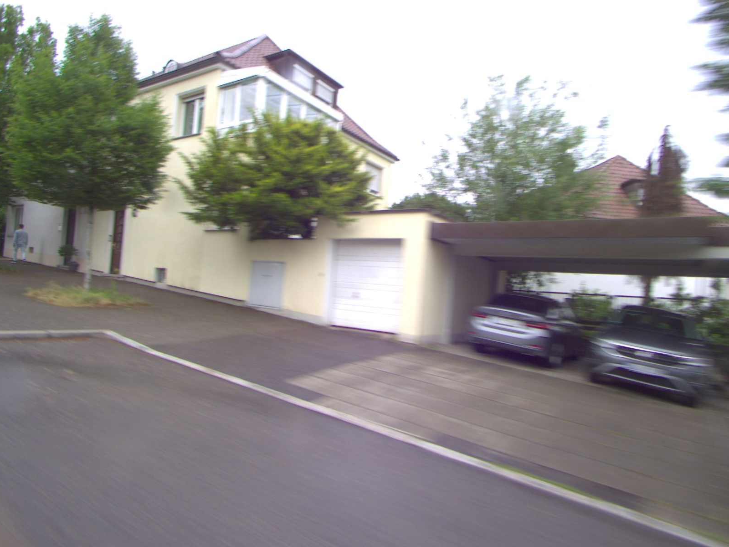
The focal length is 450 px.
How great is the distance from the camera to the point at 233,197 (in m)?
10.5

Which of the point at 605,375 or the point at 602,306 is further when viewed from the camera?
the point at 602,306

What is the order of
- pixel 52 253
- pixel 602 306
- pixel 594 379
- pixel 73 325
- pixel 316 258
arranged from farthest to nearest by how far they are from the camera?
pixel 52 253, pixel 602 306, pixel 316 258, pixel 73 325, pixel 594 379

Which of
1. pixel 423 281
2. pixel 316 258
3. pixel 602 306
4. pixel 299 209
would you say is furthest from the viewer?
pixel 602 306

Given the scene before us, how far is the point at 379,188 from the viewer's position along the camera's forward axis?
22.1 metres

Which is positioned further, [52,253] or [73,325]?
[52,253]

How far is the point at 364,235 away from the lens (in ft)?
35.1

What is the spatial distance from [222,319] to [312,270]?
2.45 metres

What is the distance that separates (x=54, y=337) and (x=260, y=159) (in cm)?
574

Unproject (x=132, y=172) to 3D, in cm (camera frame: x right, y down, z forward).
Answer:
(-552, -232, 1117)

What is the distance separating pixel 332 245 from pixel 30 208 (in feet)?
60.6

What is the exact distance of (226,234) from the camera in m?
13.6

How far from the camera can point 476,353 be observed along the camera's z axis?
32.4 feet

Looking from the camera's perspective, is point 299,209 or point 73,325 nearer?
point 73,325

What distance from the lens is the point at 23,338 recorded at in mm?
7179

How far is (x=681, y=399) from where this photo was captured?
7.69m

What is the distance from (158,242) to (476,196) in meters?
11.1

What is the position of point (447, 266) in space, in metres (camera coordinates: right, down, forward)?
(1.99, -0.15, 10.62)

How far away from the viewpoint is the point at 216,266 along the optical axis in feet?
45.1

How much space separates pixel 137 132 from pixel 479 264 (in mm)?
9147

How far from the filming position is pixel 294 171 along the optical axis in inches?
414

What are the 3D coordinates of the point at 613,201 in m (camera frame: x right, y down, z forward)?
(4.82, -1.33, 8.45)

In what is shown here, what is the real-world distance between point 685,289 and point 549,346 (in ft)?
43.4
